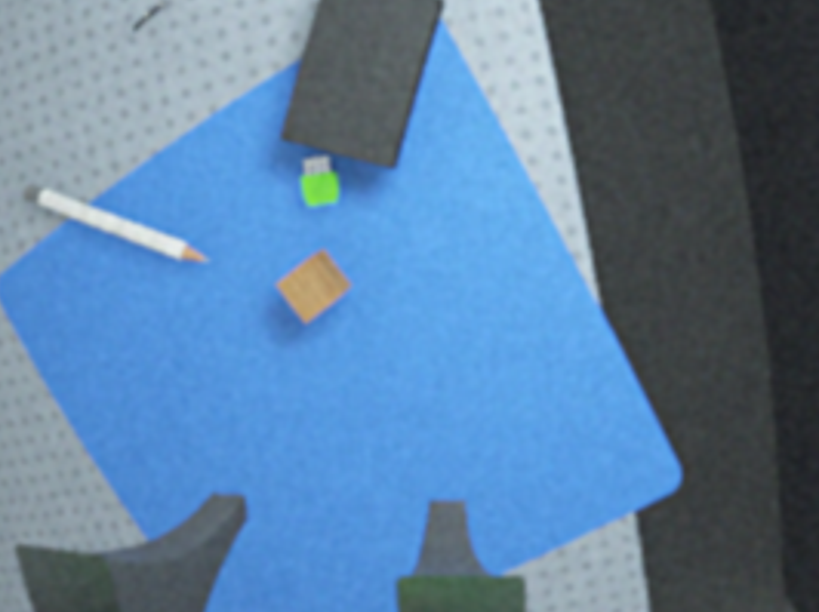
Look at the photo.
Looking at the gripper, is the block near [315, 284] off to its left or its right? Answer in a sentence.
To bring the tool in line with the block near [315, 284], nudge it left.

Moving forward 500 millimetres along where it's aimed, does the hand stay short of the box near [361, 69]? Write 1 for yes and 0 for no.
0

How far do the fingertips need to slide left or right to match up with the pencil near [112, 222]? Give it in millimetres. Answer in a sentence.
The side-to-side move that centers the gripper on the pencil near [112, 222] is 199 millimetres to the left.

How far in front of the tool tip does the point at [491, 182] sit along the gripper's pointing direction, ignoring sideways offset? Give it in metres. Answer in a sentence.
The remaining forward travel before the fingers are even with the point at [491, 182] is 0.298 metres.

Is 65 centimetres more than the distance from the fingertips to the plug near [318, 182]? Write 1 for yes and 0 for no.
1

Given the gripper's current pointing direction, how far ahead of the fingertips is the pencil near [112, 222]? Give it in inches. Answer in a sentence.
Along where the gripper points, the separation between its tips and the pencil near [112, 222] is 11.5 inches.

